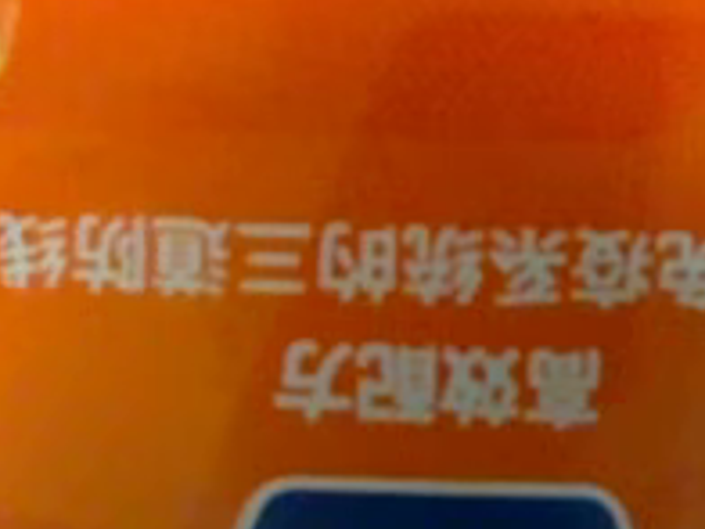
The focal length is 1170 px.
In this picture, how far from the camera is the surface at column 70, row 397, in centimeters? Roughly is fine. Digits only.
6

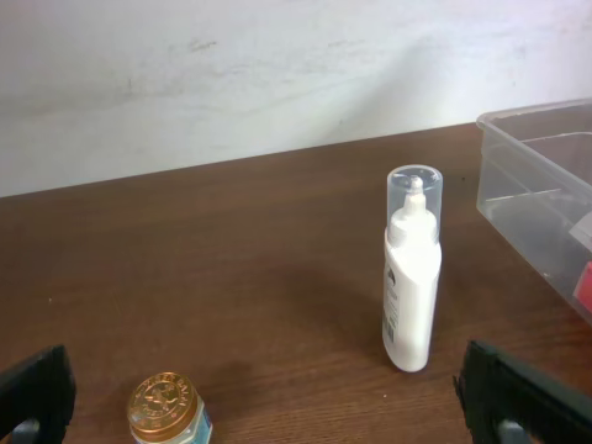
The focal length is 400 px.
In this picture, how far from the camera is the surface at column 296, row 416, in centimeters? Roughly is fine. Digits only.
26

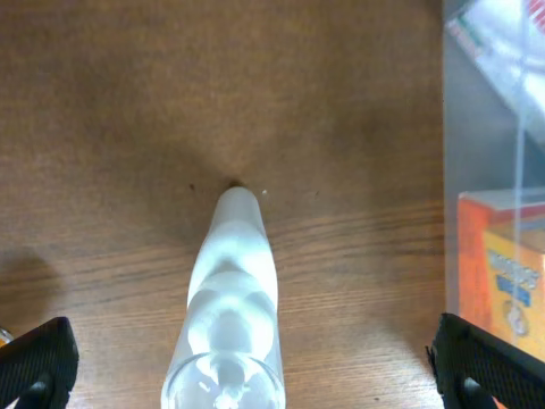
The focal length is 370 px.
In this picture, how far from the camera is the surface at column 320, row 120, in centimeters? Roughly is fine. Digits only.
21

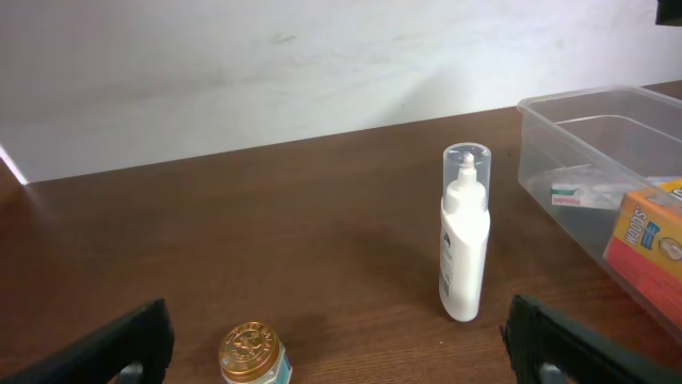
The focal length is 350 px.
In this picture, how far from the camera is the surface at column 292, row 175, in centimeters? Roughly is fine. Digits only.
52

